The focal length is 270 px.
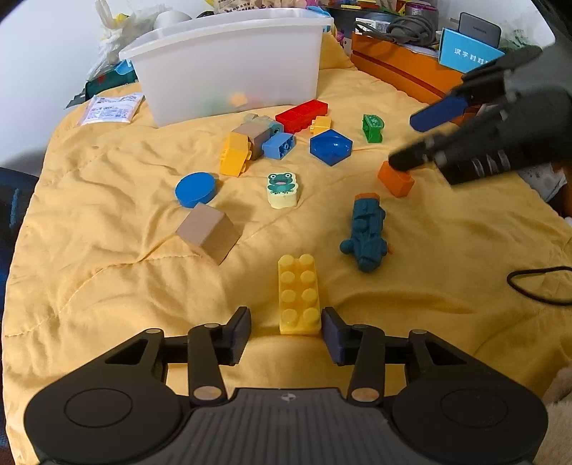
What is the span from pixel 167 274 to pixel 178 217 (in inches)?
2.25

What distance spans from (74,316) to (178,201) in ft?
0.447

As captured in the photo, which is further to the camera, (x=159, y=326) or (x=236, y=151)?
(x=236, y=151)

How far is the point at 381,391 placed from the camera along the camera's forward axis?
61 millimetres

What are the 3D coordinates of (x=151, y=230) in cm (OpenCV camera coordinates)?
(-11.3, -2.1, 20.4)

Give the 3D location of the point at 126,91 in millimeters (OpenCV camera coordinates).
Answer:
(-307, -314, 372)

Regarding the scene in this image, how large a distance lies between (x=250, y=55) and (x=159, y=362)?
0.337 metres

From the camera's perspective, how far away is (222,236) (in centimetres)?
17.9

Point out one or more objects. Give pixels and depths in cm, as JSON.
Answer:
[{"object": "yellow quilt", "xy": [107, 286], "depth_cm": 17.0}, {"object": "white bin", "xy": [229, 72], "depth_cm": 27.5}]

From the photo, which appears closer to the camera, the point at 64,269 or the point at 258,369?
the point at 258,369

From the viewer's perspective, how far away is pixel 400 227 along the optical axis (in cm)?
20.2

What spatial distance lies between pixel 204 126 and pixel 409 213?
0.860ft

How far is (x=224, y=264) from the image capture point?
0.609ft

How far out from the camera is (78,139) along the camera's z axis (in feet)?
0.982

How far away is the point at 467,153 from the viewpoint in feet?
0.345

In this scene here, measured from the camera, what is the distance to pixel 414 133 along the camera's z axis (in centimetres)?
28.6

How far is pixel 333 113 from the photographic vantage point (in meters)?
0.321

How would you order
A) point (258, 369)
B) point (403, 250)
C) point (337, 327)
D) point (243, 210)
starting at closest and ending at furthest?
1. point (337, 327)
2. point (258, 369)
3. point (403, 250)
4. point (243, 210)
